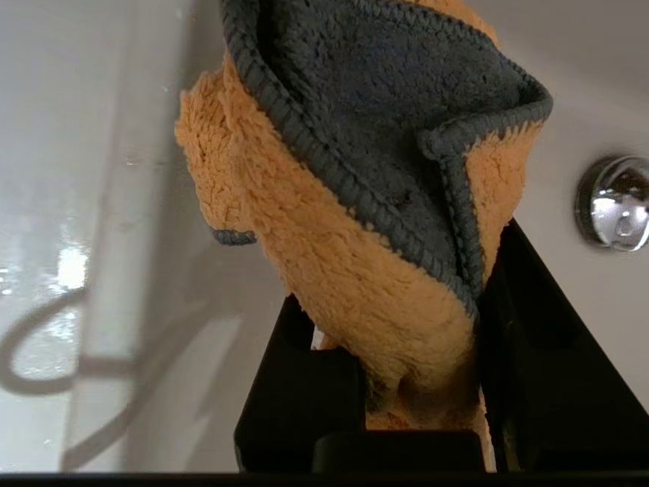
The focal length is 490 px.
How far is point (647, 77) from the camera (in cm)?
31.8
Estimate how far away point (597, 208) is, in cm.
31.7
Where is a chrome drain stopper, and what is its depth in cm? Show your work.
Pixel: (621, 202)
Endpoints: (619, 154), (619, 250)
Size in pixels = 250 - 154 = 96 px
Physical size ≈ 6.5 cm
Depth = focal length × physical size / size in pixels = 490 × 6.5 / 96 = 33.2 cm
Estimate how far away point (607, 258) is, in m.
0.33
